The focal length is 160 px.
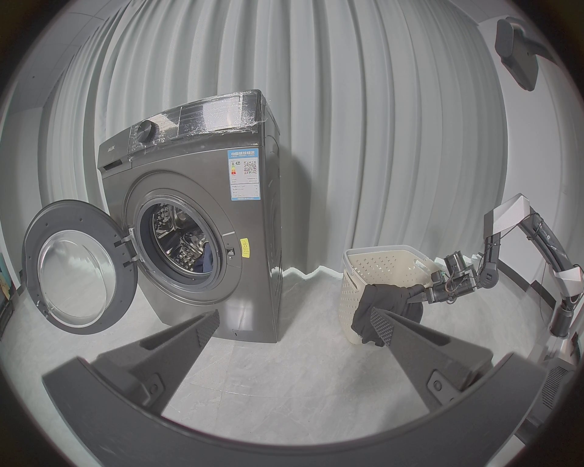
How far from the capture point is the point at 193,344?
0.217 feet

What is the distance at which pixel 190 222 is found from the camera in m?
0.684

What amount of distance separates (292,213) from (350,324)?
65.0cm

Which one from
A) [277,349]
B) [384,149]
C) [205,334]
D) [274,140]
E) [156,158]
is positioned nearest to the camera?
[205,334]

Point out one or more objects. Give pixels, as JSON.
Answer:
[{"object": "open round door", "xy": [76, 271]}]

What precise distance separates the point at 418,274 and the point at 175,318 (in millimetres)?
1124

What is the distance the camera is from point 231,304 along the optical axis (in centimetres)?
48.0

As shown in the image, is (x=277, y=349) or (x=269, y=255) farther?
(x=277, y=349)

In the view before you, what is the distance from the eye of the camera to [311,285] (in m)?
0.945

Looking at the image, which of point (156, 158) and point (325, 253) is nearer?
point (156, 158)

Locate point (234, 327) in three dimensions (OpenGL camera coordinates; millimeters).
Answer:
(-222, -368, -536)

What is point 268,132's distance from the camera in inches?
13.52

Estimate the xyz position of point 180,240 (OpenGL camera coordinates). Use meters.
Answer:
(-0.581, -0.041, -0.722)

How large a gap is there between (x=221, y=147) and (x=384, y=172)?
2.758ft

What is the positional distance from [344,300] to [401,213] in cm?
68.4

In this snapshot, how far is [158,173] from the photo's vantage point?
0.318 meters

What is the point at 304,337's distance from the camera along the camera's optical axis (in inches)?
24.59

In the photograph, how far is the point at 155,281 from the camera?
474 millimetres
